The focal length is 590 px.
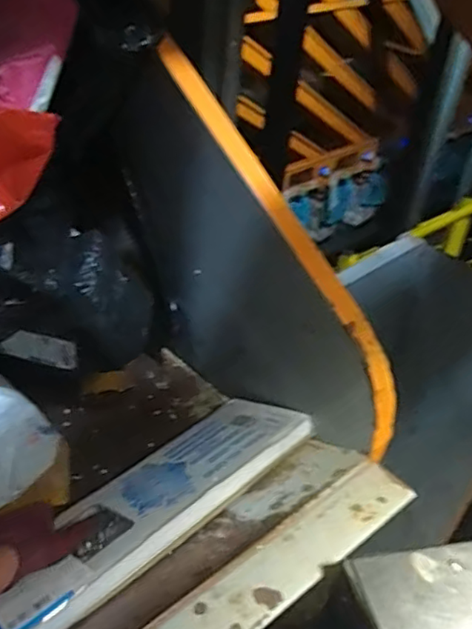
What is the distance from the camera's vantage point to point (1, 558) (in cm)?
51.9

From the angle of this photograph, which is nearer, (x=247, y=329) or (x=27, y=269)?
(x=27, y=269)

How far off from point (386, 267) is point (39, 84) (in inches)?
37.72

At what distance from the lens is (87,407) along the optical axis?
35.56 inches

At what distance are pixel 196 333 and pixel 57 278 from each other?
302 millimetres

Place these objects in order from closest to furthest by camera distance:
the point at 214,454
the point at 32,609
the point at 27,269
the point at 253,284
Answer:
the point at 32,609
the point at 27,269
the point at 214,454
the point at 253,284

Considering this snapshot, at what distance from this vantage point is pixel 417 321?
4.926ft

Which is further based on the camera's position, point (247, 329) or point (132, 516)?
point (247, 329)

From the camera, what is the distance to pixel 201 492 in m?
0.681

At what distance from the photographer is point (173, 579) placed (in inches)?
23.82

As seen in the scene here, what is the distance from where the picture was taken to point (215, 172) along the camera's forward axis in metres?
0.816

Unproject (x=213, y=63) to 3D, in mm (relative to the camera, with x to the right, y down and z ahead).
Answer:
(-34, -356, 866)

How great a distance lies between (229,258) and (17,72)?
368 millimetres

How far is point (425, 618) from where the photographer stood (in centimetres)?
54.7

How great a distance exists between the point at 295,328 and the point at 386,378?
0.540 feet

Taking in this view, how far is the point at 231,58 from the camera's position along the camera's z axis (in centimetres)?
86.9

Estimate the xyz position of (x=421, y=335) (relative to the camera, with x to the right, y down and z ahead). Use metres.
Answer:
(0.450, 0.055, 1.501)

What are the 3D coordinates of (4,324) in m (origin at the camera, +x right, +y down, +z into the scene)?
(-0.277, 0.012, 0.681)

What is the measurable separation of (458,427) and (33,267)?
4.008 ft

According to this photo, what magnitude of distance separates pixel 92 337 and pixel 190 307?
19.9 cm

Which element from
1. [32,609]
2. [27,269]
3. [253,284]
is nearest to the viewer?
[32,609]

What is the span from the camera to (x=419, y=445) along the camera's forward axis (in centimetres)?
157.8

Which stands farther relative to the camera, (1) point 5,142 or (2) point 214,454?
(2) point 214,454
